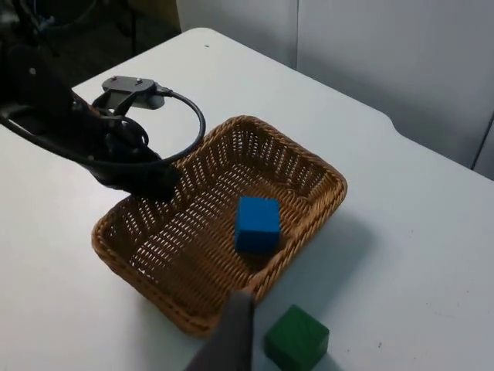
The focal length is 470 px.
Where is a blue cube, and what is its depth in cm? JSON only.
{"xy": [258, 214], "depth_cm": 59.2}
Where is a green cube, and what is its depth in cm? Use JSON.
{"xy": [296, 343], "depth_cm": 48.6}
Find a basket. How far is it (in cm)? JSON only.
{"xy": [172, 250], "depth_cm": 62.7}
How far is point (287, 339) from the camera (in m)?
0.489
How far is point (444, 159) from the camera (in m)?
0.740
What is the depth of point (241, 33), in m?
1.074
